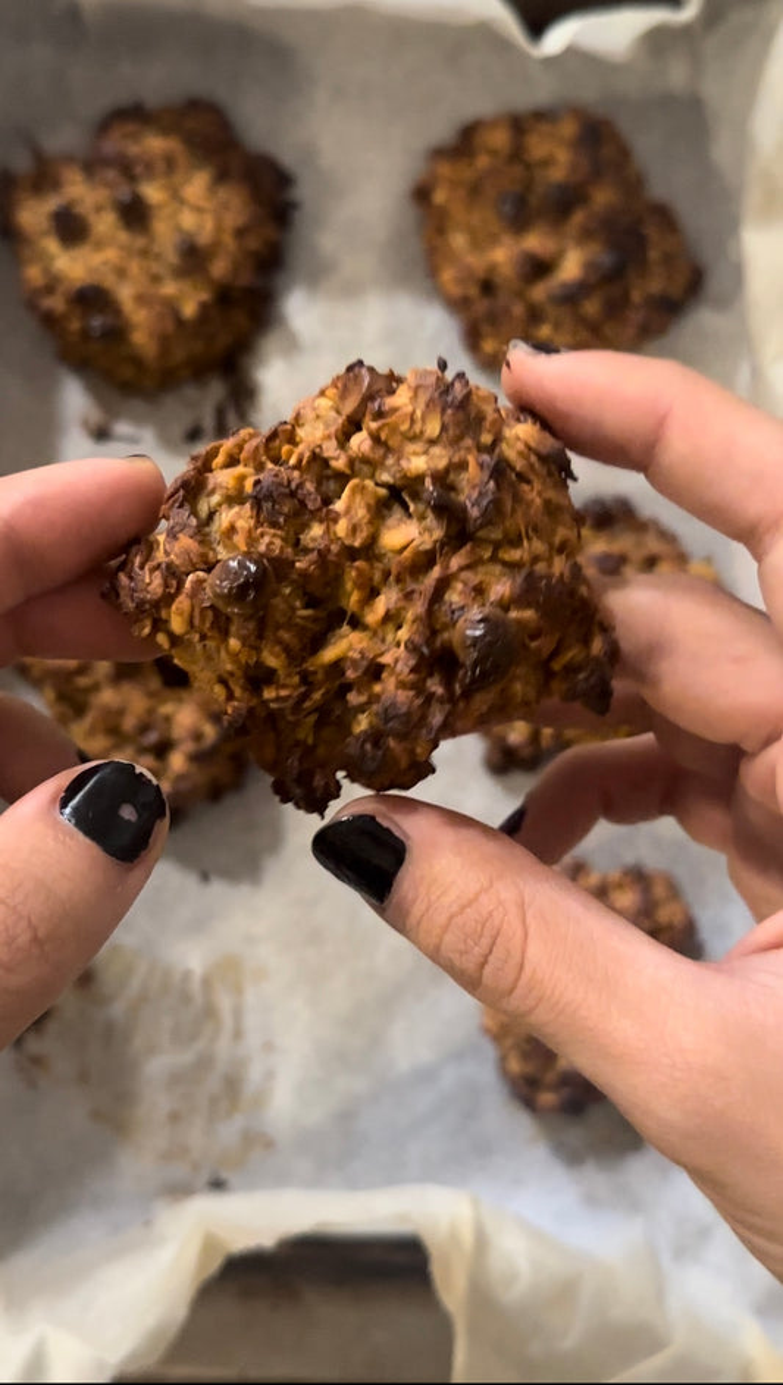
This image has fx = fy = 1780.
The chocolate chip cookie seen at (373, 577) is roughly seventy-six millimetres across.
